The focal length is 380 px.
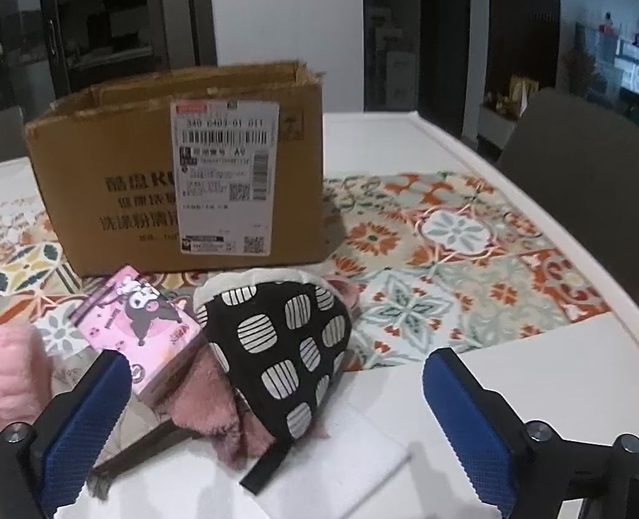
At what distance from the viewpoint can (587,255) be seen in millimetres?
320

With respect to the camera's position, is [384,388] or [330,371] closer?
[330,371]

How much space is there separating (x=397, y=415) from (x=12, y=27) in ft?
6.55

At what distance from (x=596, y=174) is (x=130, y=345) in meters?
0.51

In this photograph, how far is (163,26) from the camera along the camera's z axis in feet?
4.39

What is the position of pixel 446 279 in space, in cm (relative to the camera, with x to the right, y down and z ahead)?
(10.6, 1.7, 30.4)

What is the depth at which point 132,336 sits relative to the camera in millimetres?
179

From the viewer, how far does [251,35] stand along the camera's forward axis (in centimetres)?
124.1

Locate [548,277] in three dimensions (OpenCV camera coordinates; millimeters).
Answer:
(212, 18, 303)

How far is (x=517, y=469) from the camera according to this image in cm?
6.2

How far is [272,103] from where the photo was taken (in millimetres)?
231

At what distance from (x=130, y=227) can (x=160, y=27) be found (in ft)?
5.14

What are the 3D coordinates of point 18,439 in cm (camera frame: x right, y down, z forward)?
(-6.3, 4.0, 5.5)

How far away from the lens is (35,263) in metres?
0.31

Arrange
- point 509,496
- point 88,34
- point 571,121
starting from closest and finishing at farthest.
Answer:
point 509,496 < point 571,121 < point 88,34

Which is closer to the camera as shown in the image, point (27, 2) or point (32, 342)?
point (32, 342)

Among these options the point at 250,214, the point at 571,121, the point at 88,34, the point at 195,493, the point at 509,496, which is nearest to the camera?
the point at 509,496

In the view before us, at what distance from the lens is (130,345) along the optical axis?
0.18 metres

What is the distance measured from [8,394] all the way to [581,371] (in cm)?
37.0

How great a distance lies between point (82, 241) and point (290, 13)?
1.32 meters

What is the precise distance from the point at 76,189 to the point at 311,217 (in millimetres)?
185

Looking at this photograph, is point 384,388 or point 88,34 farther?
point 88,34

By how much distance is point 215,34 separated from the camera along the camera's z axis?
121.5cm
